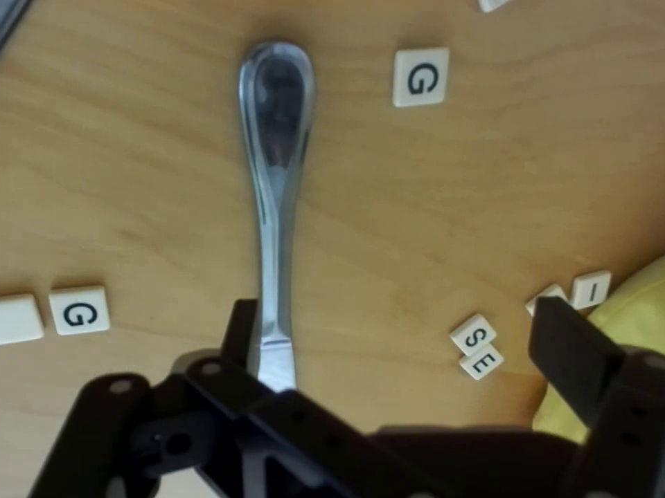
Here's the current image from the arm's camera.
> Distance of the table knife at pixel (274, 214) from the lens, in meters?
Around 0.189 meters
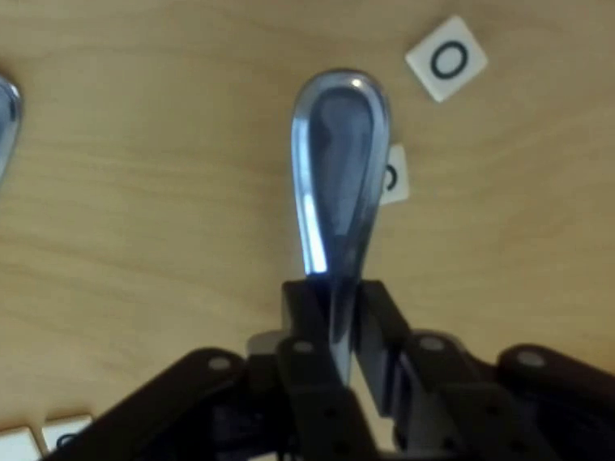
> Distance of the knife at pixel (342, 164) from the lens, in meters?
Around 0.161 meters
